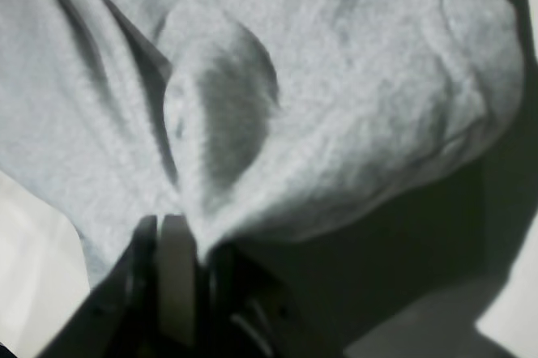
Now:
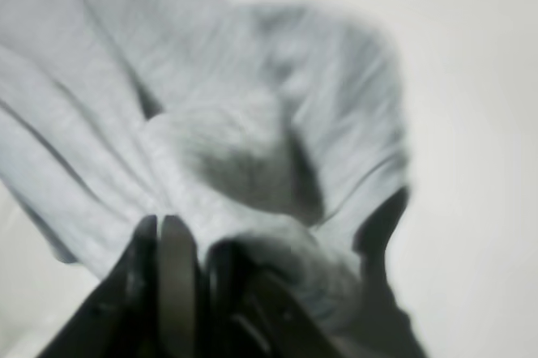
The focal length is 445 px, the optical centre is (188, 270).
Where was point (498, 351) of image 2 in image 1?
out of view
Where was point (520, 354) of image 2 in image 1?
out of view
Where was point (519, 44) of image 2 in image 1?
out of view
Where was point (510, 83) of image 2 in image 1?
out of view
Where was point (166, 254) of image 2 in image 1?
on the gripper
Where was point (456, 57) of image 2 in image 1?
out of view
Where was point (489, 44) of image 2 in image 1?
out of view
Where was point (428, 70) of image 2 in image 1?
out of view
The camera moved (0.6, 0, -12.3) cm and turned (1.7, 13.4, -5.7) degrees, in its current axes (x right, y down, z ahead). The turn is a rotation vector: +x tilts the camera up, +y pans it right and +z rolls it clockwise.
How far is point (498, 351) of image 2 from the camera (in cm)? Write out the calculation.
In image 1: out of view, so can't triangulate
Depth by eye ≈ 27.6 cm
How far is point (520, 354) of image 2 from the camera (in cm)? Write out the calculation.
In image 1: out of view, so can't triangulate
Depth by eye ≈ 27.2 cm
